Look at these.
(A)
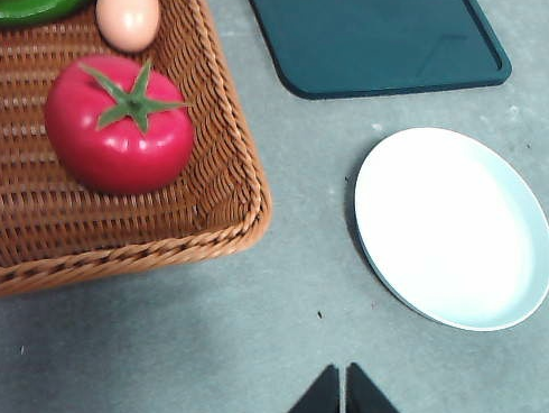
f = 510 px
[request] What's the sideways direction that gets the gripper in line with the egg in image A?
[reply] Left.
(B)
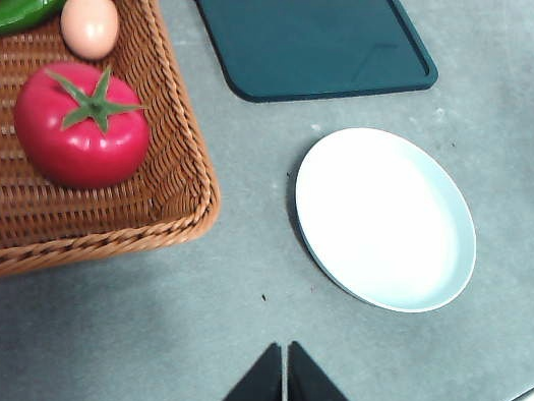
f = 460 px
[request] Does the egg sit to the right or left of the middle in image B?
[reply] Left.
